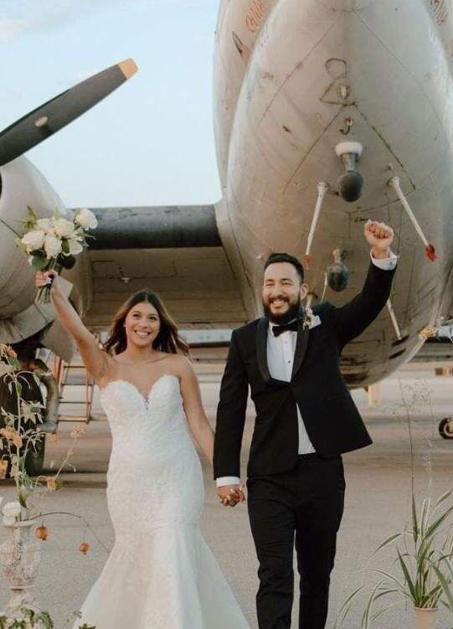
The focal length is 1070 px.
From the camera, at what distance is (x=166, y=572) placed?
4.36 m

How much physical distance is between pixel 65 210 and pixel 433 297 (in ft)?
14.7

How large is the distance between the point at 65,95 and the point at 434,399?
96.6 feet

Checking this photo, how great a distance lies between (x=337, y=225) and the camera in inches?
412

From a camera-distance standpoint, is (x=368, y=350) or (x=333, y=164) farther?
(x=368, y=350)

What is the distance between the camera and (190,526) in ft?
14.9

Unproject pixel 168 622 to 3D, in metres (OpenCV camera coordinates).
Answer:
(-0.23, 1.24, 4.26)

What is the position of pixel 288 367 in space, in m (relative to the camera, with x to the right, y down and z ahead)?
(0.26, 0.22, 4.51)

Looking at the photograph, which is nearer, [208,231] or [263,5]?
[263,5]

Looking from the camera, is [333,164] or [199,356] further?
[199,356]

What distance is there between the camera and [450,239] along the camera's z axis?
1172cm

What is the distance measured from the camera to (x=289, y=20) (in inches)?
351

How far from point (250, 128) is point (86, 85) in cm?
272

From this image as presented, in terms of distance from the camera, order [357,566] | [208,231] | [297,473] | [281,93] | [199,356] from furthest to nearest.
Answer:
1. [199,356]
2. [208,231]
3. [281,93]
4. [357,566]
5. [297,473]

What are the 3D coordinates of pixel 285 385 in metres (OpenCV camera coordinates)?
(0.25, 0.30, 4.46)

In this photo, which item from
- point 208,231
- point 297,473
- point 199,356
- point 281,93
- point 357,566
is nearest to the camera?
point 297,473

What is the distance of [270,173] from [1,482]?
5362 millimetres

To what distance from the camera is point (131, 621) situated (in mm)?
4599

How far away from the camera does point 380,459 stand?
16.2 m

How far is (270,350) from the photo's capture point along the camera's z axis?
456 centimetres

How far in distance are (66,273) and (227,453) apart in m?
9.10

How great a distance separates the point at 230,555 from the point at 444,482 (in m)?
4.79

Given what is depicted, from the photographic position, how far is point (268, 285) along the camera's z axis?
4.52 meters
